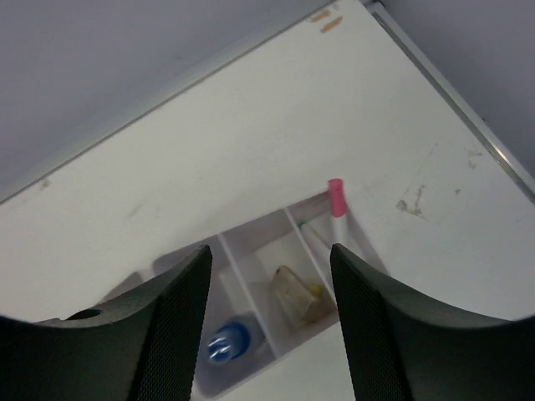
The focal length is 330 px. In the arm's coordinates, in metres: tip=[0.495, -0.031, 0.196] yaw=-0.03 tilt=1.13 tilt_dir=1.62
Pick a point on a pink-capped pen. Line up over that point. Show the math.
Pink-capped pen: at (337, 205)
Where the gripper would land: (305, 269)
Gap right in the picture ~ 0.033 m
Gap up in the picture ~ 0.046 m
Picture right, in the arm's axes = (cos(yaw), sin(yaw)) = (cos(-0.03), sin(-0.03)) = (1.000, -0.030)
Picture up, in the arm's axes = (-sin(yaw), cos(yaw)) = (0.030, 1.000)
Move = gap right * picture right + gap up * picture up = 0.033 * (1.000, -0.030) + 0.046 * (0.030, 1.000) = (0.034, 0.045) m
New position = tip + move = (0.495, -0.031) + (0.034, 0.045) = (0.529, 0.014) m
Distance to move = sqrt(0.034**2 + 0.045**2) = 0.056 m
Lined up to begin with (within 0.02 m)? 0.056 >= 0.02, so no
